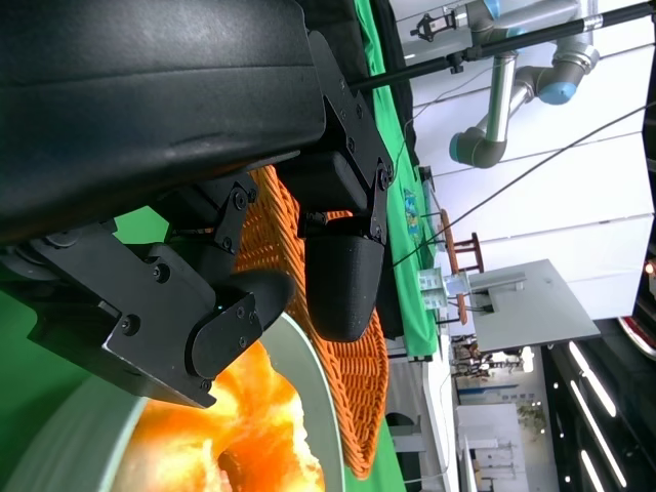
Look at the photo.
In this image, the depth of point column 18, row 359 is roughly 16.9 cm.
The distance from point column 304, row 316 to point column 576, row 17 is 155.3 cm.
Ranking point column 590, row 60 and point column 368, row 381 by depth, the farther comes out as point column 590, row 60.
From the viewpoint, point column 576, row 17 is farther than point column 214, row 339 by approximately 121.7 cm.
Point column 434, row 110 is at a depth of 174.1 cm.
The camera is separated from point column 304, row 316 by 29.2 cm.
